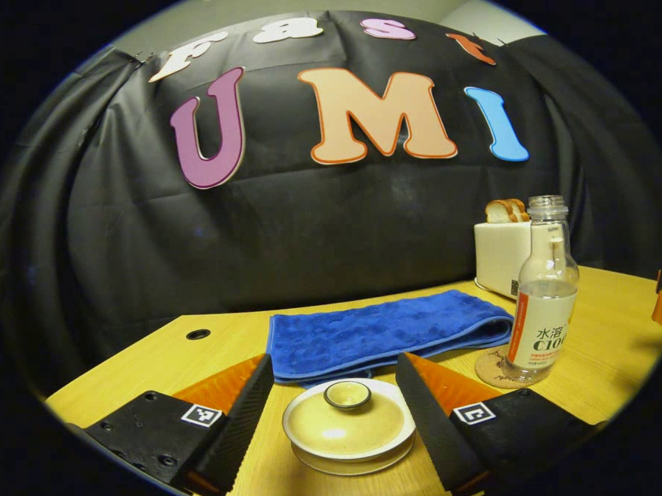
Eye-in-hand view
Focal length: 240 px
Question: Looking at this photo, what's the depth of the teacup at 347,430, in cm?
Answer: Somewhere near 9.2 cm.

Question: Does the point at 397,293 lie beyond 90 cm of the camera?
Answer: nope

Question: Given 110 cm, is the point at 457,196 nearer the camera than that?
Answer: yep

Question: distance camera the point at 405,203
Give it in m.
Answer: That's 0.489 m.

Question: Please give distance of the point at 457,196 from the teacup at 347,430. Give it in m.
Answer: About 0.535 m.

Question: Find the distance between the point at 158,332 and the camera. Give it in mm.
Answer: Maybe 395 mm.

